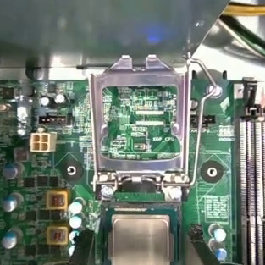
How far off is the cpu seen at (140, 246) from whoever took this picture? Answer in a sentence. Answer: The depth at the cpu seen at (140, 246) is 17.8 centimeters.
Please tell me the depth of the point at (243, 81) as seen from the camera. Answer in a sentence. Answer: The z-distance from the camera to the point at (243, 81) is 16.8 centimeters.
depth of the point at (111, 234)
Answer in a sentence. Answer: The z-distance from the camera to the point at (111, 234) is 17.7 centimeters.
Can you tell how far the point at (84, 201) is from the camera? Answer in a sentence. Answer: From where the picture was taken, the point at (84, 201) is about 18.0 centimeters away.
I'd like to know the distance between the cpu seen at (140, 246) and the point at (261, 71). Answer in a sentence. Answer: The cpu seen at (140, 246) and the point at (261, 71) are 11.6 centimeters apart.
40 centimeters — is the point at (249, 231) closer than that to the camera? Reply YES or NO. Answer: YES
